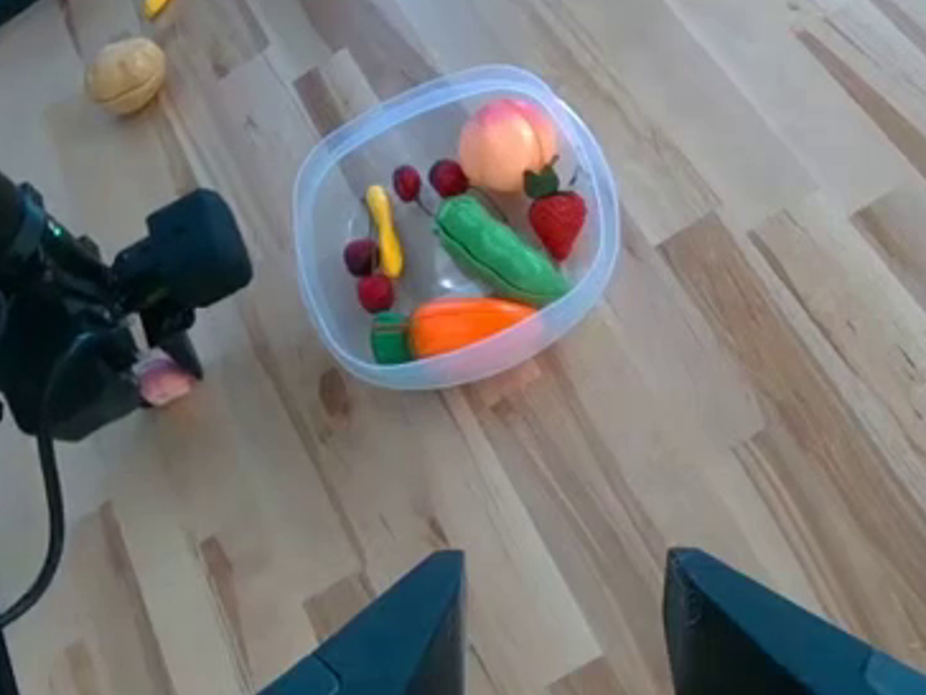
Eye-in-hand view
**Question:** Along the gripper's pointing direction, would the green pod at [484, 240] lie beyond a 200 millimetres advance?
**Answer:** yes

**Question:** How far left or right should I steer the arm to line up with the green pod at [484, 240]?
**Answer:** 1.8 centimetres to the left

